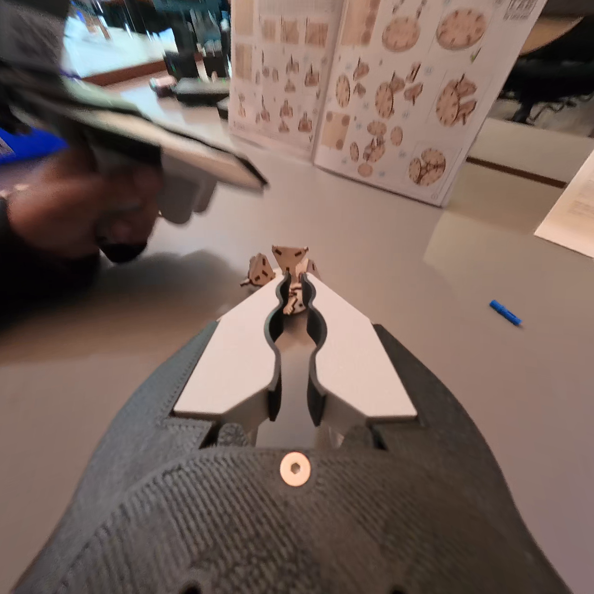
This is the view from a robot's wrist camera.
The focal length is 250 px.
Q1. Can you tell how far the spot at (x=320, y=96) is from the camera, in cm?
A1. roughly 31.0 cm

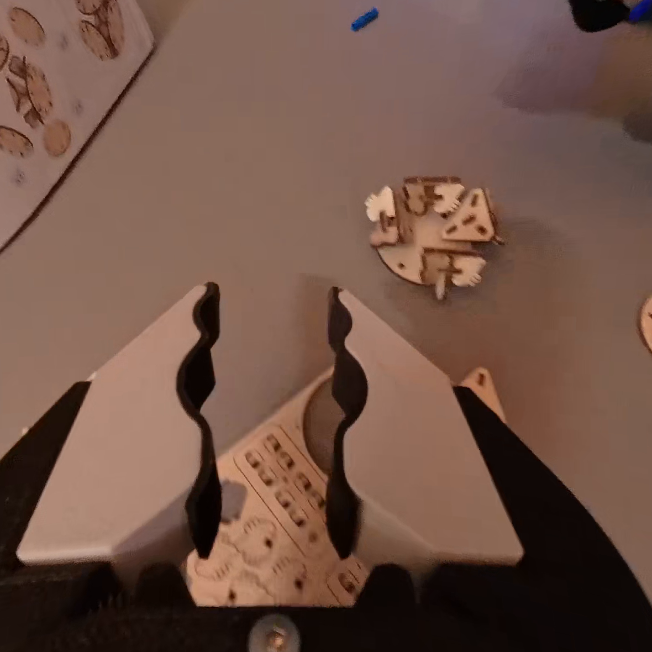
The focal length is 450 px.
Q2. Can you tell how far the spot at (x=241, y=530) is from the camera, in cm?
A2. roughly 18.0 cm

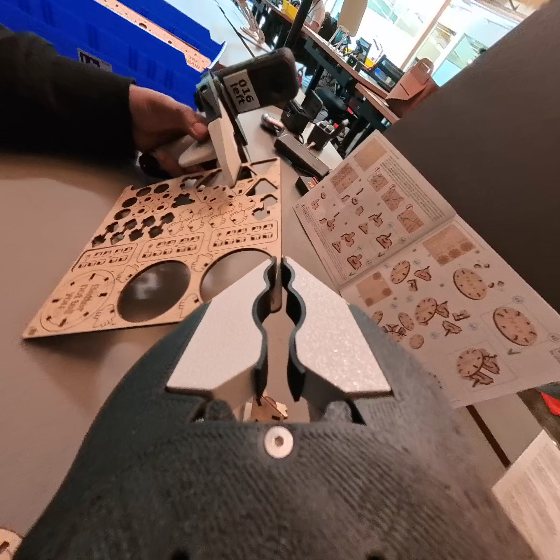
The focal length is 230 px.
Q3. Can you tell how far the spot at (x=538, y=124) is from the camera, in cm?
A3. roughly 26.5 cm

